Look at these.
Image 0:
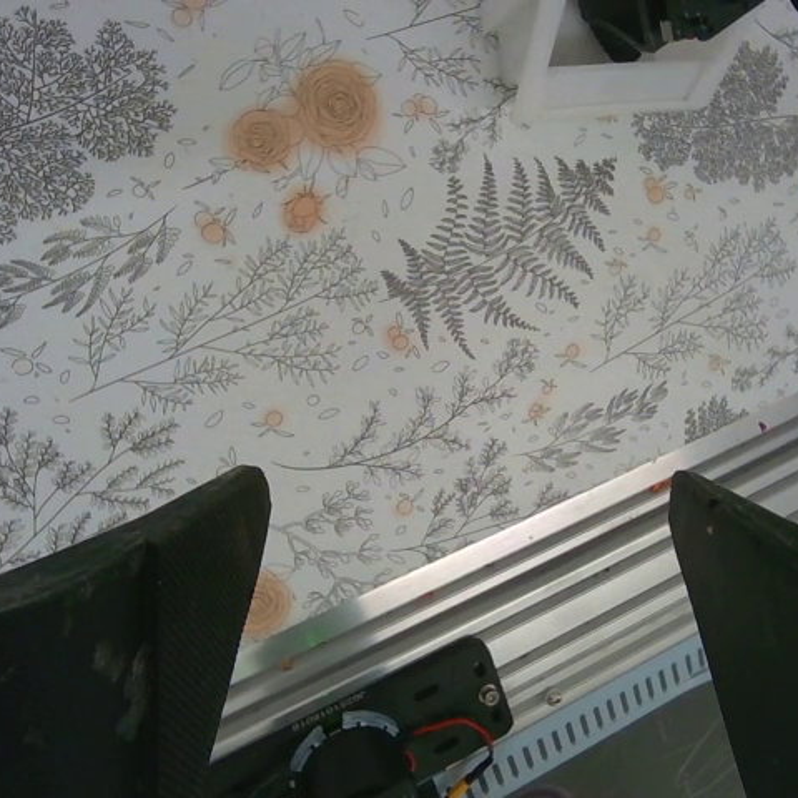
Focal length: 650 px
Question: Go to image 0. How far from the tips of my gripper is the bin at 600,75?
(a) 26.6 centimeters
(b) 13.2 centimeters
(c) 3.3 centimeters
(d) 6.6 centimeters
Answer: a

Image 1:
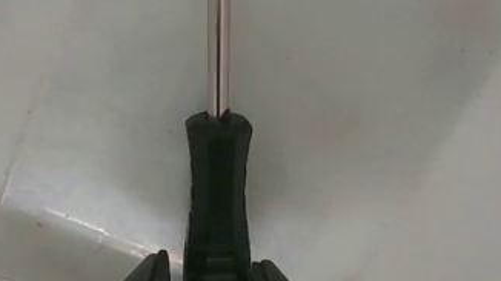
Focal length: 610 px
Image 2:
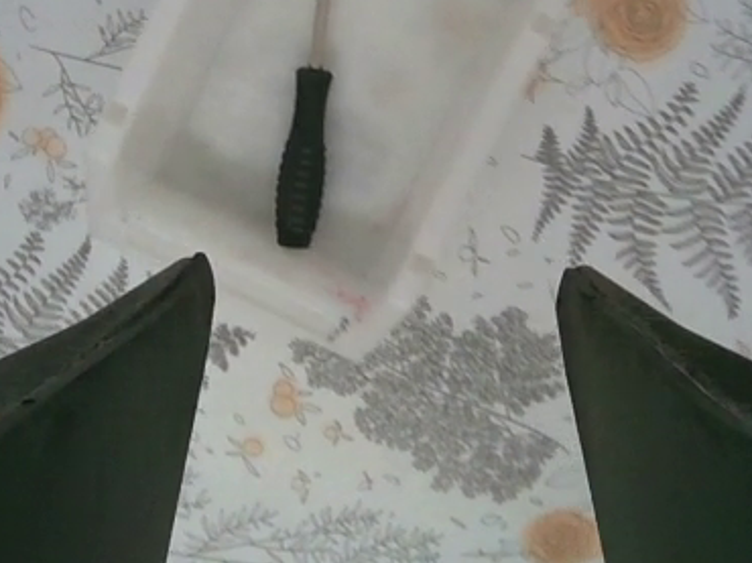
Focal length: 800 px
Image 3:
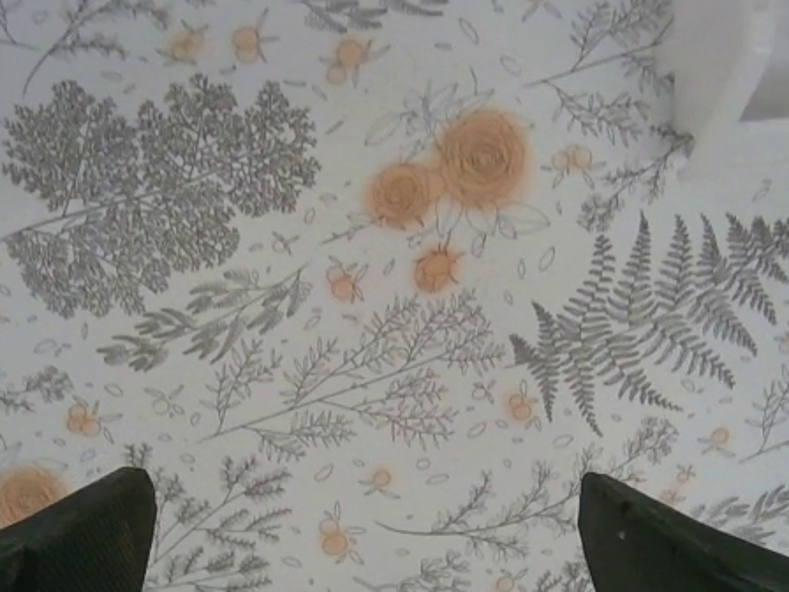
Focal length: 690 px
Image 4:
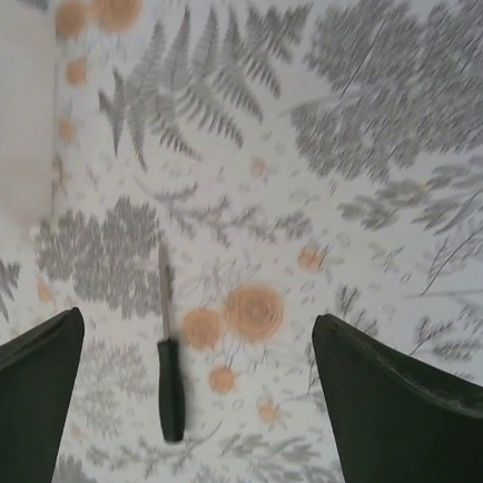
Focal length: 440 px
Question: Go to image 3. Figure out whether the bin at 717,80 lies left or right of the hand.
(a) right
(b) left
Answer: a

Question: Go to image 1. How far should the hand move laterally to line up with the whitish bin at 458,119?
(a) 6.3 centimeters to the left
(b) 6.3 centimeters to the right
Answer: b

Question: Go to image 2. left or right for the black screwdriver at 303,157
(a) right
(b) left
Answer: b

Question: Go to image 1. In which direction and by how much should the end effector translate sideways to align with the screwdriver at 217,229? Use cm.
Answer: 0.2 centimeters to the right

